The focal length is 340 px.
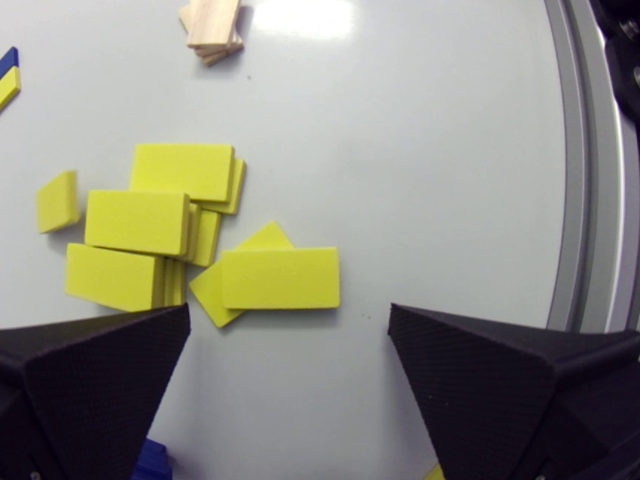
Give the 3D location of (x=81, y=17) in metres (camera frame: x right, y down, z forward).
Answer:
(-0.137, -0.131, 0.130)

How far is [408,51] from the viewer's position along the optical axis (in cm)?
12.9

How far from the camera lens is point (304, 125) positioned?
12.9cm

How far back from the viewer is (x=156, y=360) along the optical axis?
0.280 feet

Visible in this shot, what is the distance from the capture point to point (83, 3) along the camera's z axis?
5.13 inches

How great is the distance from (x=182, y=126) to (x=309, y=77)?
0.06m

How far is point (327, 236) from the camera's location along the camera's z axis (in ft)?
0.42

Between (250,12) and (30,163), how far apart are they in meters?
0.14

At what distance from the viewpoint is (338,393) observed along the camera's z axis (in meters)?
0.13

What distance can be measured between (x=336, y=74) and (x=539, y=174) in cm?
10.0

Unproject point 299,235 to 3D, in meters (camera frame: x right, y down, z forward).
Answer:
(-0.008, -0.002, 0.128)

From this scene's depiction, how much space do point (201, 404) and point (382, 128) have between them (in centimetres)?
13.8

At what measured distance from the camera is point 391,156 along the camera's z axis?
0.13m

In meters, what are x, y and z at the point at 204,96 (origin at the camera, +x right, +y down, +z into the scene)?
(-0.048, -0.061, 0.129)

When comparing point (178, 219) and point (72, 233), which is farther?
point (72, 233)

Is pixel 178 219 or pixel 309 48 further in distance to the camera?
pixel 309 48

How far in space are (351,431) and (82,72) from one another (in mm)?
218

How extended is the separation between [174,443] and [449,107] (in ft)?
0.64

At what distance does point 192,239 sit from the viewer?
118 mm

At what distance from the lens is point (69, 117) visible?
0.13 m
